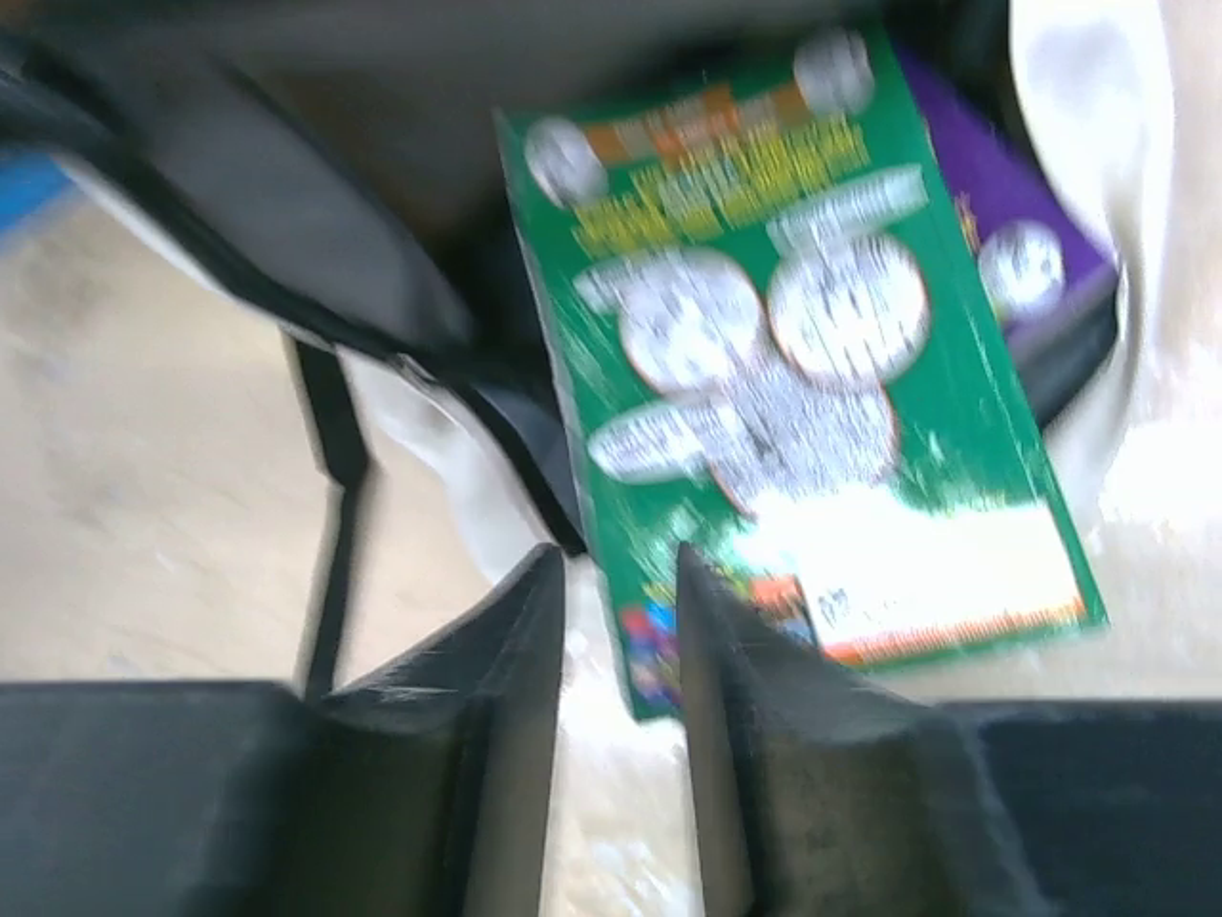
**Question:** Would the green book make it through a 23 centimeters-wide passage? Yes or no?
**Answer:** yes

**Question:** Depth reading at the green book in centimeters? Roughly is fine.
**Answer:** around 22 centimeters

